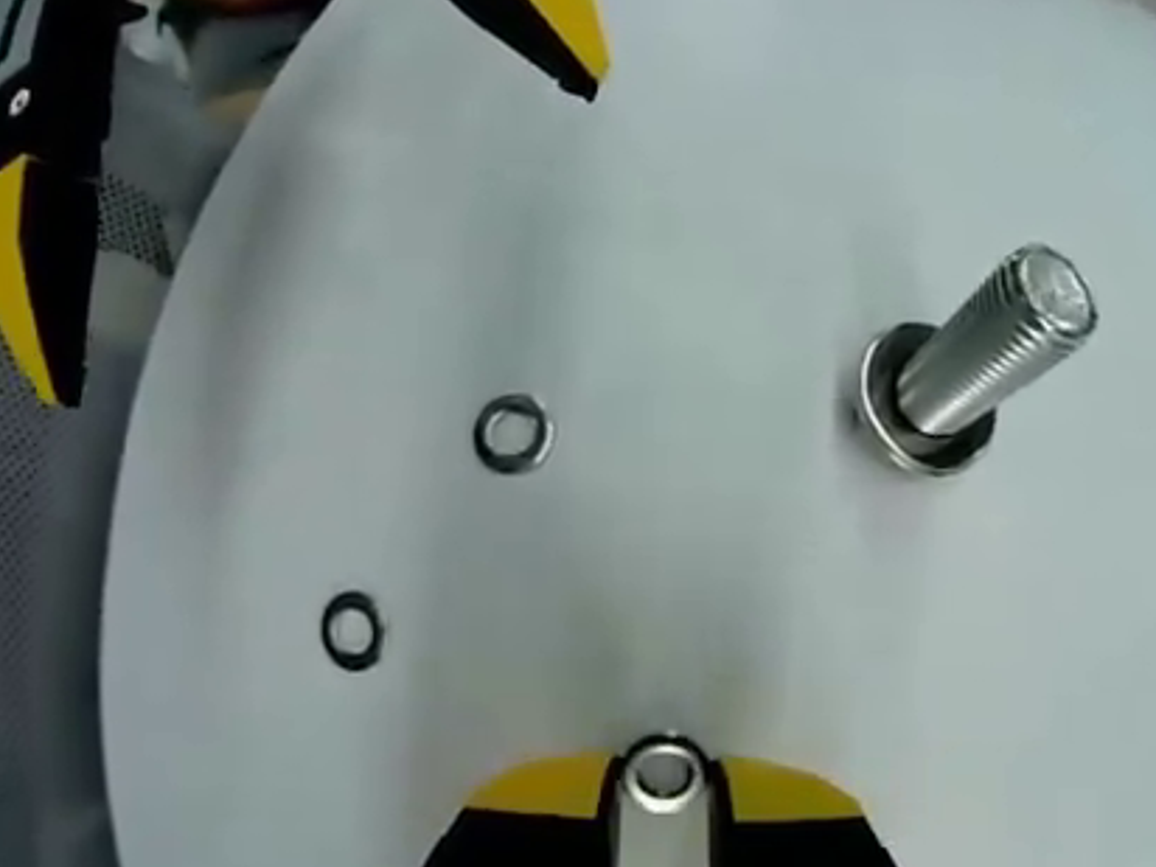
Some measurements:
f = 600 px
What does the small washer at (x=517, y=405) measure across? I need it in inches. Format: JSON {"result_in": 0.8}
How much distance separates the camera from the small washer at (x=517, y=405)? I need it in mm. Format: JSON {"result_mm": 138}
